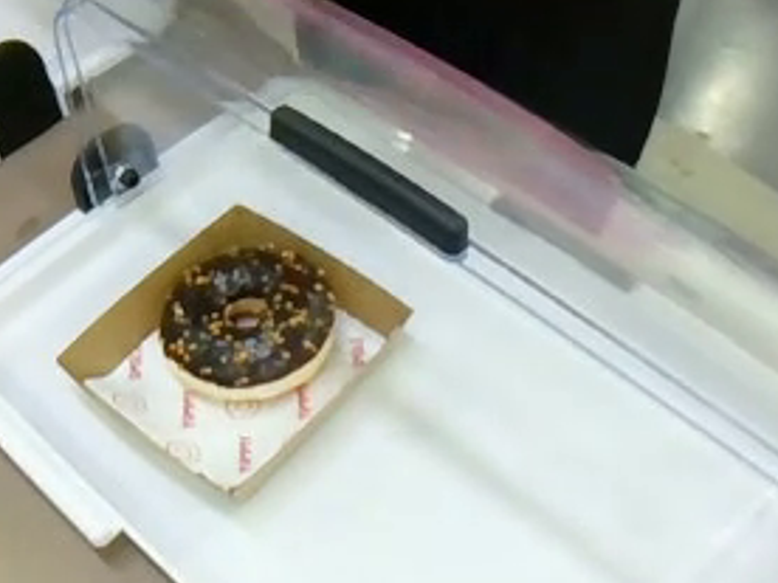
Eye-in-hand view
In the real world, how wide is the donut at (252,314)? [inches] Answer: 3.6 in
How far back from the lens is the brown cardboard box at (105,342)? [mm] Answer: 532 mm
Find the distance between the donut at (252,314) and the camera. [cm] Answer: 53.6 cm
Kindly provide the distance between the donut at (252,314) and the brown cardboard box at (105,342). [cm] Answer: 8.1 cm
